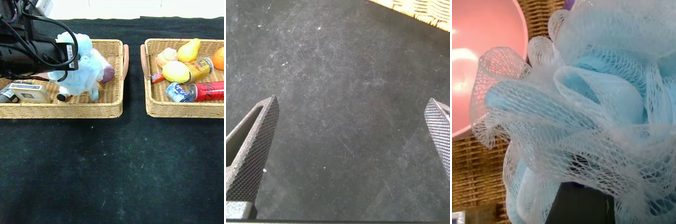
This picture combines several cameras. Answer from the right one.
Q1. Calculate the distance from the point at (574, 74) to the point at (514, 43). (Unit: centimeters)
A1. about 17.6 centimeters

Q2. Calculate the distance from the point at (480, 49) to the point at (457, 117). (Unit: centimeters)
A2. about 6.9 centimeters

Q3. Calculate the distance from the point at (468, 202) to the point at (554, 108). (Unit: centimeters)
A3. about 19.4 centimeters

